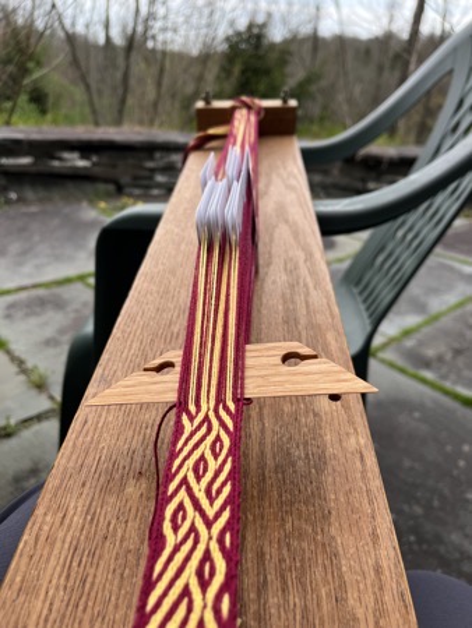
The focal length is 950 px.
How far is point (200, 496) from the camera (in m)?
0.865
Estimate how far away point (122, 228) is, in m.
1.386
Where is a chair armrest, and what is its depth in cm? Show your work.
Pixel: (383, 110)
Opposite edges: (305, 165), (467, 34)
Span in pixels = sqrt((467 - 305)**2 + (165 - 34)**2) = 208 px
Physical span ~ 38.0 cm
Depth = focal length * physical span / span in pixels = 950 * 38.0 / 208 = 173.6 cm
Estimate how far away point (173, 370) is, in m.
0.918
